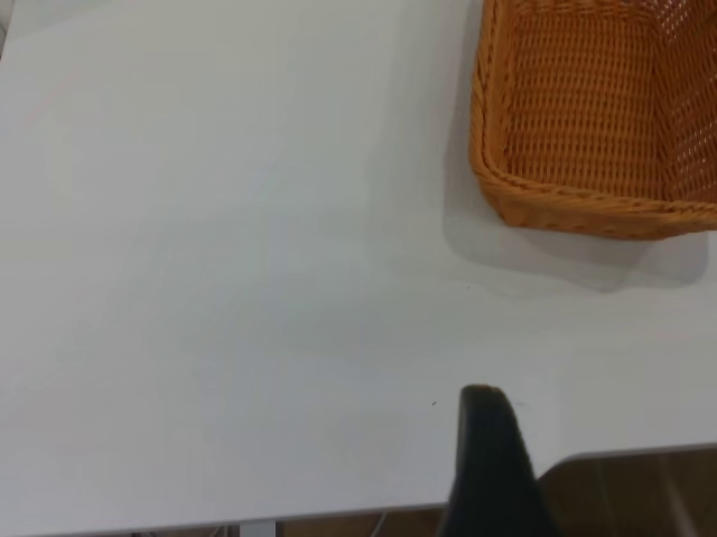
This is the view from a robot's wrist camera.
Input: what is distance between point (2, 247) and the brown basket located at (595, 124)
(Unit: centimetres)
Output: around 48.5 cm
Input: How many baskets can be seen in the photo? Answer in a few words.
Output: One basket
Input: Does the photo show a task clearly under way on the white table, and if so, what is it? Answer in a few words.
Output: No clear task under way
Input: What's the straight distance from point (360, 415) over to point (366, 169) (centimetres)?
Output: around 21.1 cm
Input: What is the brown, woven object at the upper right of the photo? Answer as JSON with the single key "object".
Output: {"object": "basket"}
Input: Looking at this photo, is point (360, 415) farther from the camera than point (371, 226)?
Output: no
